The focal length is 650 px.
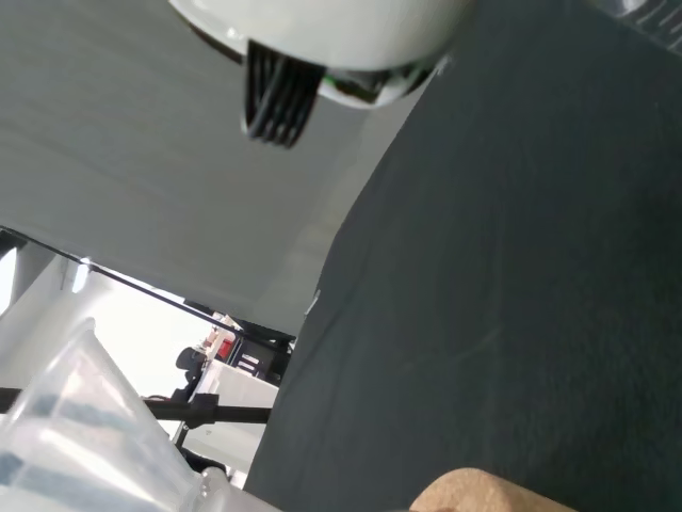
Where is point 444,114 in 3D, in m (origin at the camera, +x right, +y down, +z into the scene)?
(0.093, -0.131, 0.599)

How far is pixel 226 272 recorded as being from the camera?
1.30 metres

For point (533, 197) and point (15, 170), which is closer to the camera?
point (533, 197)

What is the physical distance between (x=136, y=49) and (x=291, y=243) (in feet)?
1.39

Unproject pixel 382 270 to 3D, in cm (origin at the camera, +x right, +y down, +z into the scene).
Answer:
(3.2, 1.1, 53.8)

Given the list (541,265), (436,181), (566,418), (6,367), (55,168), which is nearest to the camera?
(566,418)

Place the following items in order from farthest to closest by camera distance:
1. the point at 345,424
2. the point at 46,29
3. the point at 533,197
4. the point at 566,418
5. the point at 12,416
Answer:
the point at 46,29 → the point at 345,424 → the point at 533,197 → the point at 566,418 → the point at 12,416

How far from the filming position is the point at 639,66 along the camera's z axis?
0.849 feet

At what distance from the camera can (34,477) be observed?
0.390ft

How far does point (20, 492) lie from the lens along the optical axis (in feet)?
0.39

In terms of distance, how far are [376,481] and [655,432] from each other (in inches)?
7.34

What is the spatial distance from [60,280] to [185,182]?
4526mm

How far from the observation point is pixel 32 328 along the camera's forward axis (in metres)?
5.00

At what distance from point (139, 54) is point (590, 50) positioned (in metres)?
0.82

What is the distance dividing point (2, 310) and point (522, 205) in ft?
16.97

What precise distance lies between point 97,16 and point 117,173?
29.2 centimetres

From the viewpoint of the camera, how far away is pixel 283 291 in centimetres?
130.9

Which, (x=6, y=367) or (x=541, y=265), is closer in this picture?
(x=541, y=265)

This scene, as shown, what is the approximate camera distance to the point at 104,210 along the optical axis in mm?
1233

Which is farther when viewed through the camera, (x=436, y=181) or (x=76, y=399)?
(x=436, y=181)

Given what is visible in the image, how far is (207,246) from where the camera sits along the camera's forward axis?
4.125 feet

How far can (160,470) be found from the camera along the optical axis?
13.8 cm

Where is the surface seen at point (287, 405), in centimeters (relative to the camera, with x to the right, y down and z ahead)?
(-5.8, 15.3, 66.7)
